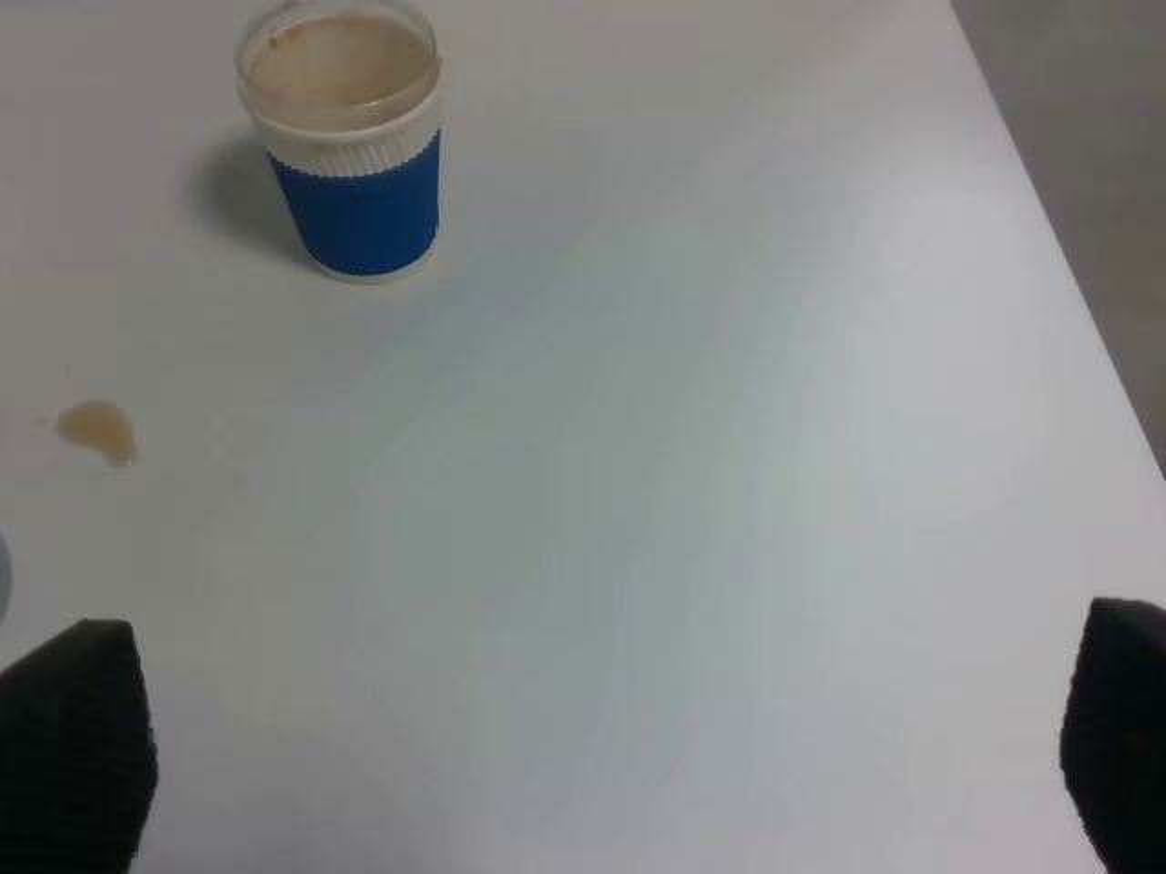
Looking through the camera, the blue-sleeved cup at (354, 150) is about 40 cm away.
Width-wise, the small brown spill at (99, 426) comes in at 2 cm.
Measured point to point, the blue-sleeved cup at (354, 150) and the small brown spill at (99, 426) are 14 cm apart.
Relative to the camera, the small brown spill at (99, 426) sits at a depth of 41 cm.
